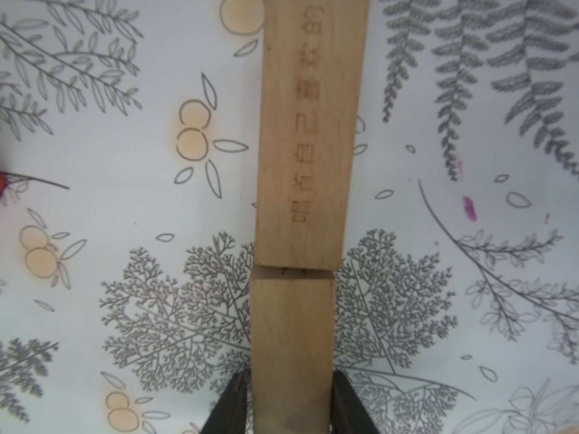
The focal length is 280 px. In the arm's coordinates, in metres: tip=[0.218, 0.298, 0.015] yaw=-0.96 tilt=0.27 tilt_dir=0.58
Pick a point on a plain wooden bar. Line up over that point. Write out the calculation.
Plain wooden bar: at (292, 295)
Where the gripper would land: (285, 387)
Error right in the image ~ 0.002 m
Error up in the image ~ 0.036 m
Image right, in the arm's axes = (cos(yaw), sin(yaw)) = (cos(-0.96), sin(-0.96)) = (0.574, -0.819)
Image up, in the arm's axes = (-sin(yaw), cos(yaw)) = (0.819, 0.574)
Move = error right * image right + error up * image up = 0.002 * (0.574, -0.819) + 0.036 * (0.819, 0.574) = (0.031, 0.019) m
New position = tip + move = (0.218, 0.298) + (0.031, 0.019) = (0.249, 0.317) m
Distance to move = sqrt(0.031**2 + 0.019**2) = 0.036 m
Already lined up (within 0.02 m)? 0.036 >= 0.02, so no
